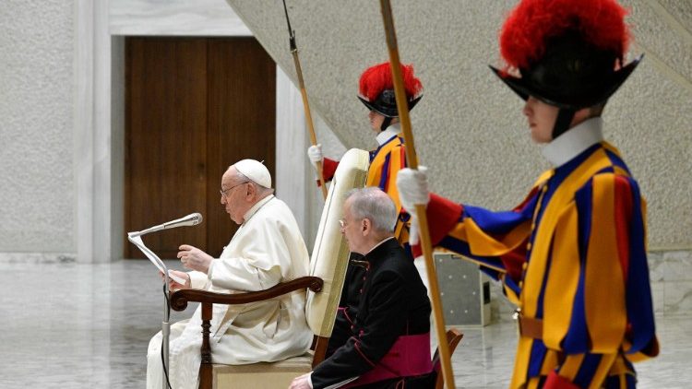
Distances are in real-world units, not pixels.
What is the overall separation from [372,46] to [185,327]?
5652mm

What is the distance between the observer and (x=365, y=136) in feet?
45.2

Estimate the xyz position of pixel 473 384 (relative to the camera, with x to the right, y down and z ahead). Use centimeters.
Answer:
(59, 88, 1030)

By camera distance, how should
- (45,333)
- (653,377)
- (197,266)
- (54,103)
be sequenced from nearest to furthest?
1. (197,266)
2. (653,377)
3. (45,333)
4. (54,103)

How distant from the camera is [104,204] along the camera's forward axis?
2227cm

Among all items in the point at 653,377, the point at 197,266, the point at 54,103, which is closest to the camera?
the point at 197,266

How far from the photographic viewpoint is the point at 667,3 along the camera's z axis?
9.78 m

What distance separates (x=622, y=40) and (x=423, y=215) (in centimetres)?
51

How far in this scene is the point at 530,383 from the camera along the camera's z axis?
4242mm

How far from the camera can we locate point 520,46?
429 cm

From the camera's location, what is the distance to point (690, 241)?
1443 centimetres

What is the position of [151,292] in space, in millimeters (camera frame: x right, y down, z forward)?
(-1524, 771, 17422)

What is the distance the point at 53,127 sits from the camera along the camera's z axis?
2237 centimetres

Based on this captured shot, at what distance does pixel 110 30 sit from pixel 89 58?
1.14 feet

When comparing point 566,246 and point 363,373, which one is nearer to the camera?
point 566,246

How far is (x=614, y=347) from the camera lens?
3.96m

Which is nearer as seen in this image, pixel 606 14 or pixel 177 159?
pixel 606 14

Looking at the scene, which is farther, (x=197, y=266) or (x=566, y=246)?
(x=197, y=266)

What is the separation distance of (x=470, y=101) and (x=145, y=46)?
1004 centimetres

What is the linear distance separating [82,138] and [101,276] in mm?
2573

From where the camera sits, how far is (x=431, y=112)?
13.9m

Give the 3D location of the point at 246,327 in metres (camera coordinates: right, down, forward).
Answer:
(-0.35, 0.47, 7.84)

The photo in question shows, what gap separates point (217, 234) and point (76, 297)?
7009 millimetres
